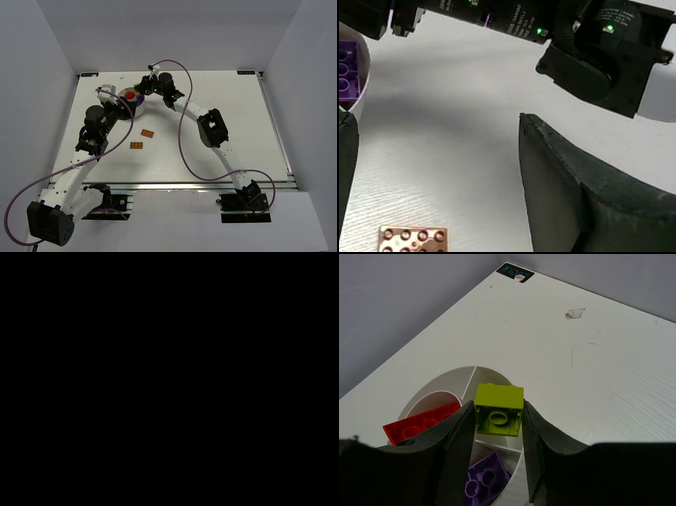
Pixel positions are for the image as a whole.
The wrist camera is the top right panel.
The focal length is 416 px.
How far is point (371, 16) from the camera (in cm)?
32.6
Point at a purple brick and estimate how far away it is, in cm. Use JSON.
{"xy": [340, 68], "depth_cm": 37.6}
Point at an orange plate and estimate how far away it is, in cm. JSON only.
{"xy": [412, 246], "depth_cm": 37.9}
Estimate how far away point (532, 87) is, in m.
0.530
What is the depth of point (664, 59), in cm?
26.8
